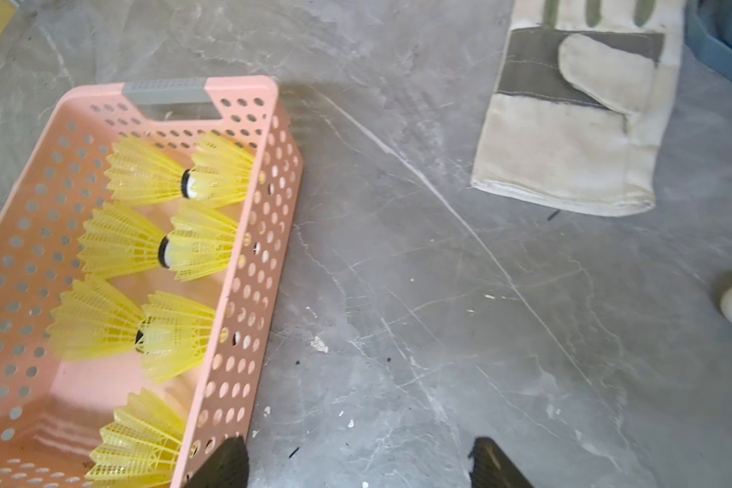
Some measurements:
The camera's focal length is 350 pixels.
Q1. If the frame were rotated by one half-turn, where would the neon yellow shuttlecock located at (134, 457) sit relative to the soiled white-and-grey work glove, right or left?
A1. right

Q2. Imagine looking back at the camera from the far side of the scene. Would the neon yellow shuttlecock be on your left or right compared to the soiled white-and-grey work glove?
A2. right

